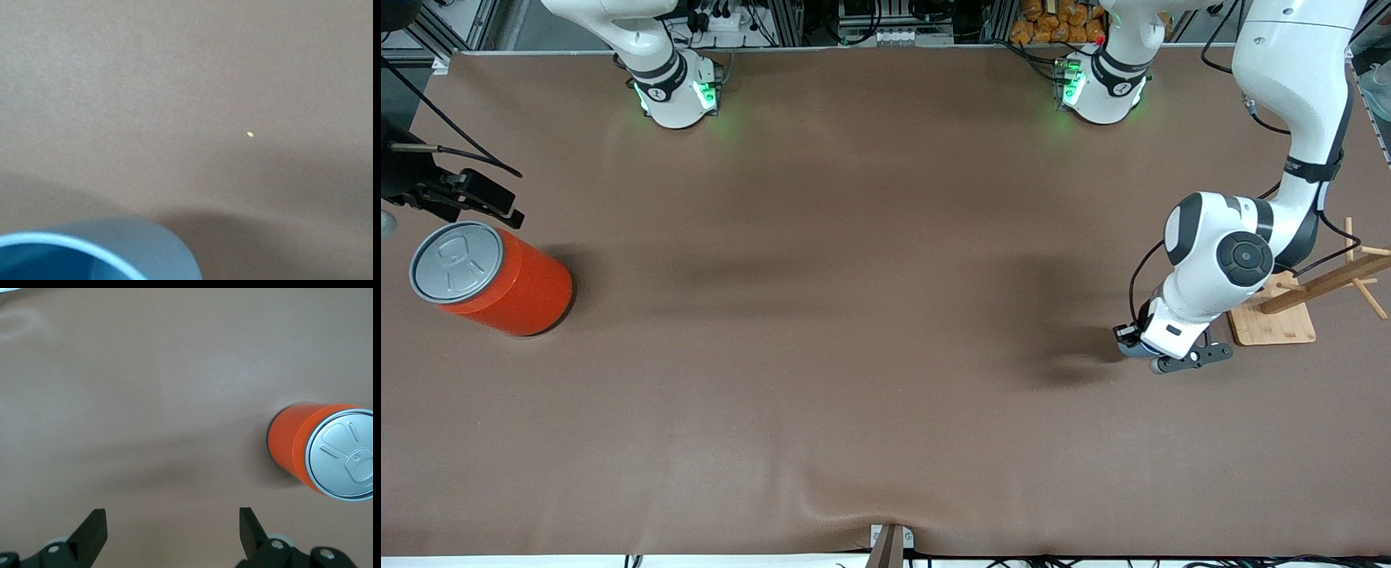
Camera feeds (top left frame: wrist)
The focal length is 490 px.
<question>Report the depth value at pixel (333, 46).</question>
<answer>23.7 cm</answer>
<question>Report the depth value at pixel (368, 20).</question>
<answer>23.5 cm</answer>
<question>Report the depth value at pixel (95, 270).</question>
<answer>22.5 cm</answer>
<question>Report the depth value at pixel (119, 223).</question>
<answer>20.4 cm</answer>
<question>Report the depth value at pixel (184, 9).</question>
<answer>24.4 cm</answer>
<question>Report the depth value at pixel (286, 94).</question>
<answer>24.0 cm</answer>
